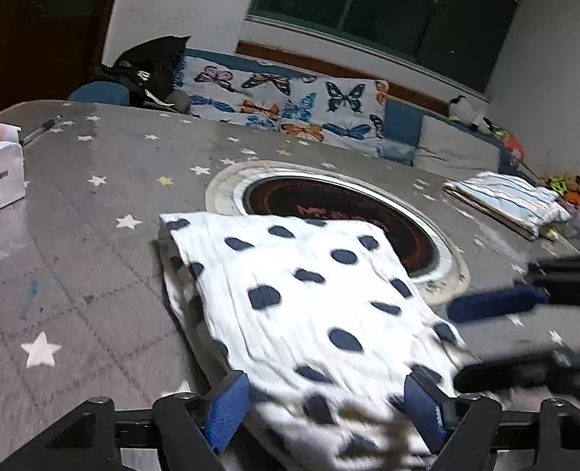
For the spot at (256, 307) versus the spot at (359, 253), the deeper object is the spot at (359, 253).
Of the spot at (239, 278) and the spot at (555, 25), the one with the larger depth is the spot at (555, 25).
The camera sees the spot at (171, 82) at a depth of 5.7 ft.
The spot at (169, 92) has a depth from the camera of 5.4 ft.
Seen from the camera, the spot at (119, 72) lies at a depth of 5.0 ft.
